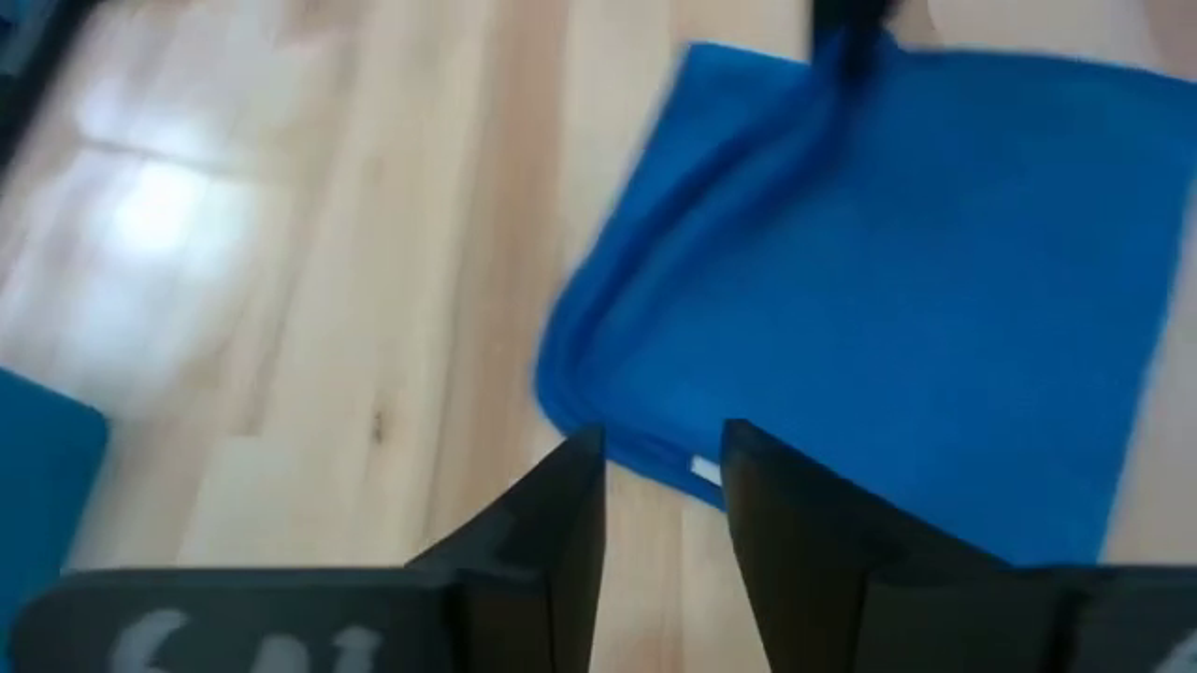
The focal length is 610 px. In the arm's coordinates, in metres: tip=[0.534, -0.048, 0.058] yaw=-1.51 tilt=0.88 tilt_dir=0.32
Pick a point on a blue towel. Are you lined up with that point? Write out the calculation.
Blue towel: at (870, 281)
Going straight down, the gripper lands at: (707, 513)
Offset right in the picture: about 0.051 m
Offset up in the picture: about 0.057 m
Picture right, in the arm's axes = (cos(yaw), sin(yaw)) = (cos(-1.51), sin(-1.51)) = (0.061, -0.998)
Picture up, in the arm's axes = (-sin(yaw), cos(yaw)) = (0.998, 0.061)
Move = offset right * picture right + offset up * picture up = 0.051 * (0.061, -0.998) + 0.057 * (0.998, 0.061) = (0.060, -0.047) m
Target = tip + move = (0.534, -0.048) + (0.060, -0.047) = (0.594, -0.095) m
Length of the move = sqrt(0.060^2 + (-0.047)^2) = 0.076 m
Lined up (within 0.02 m)? 0.076 >= 0.02, so no
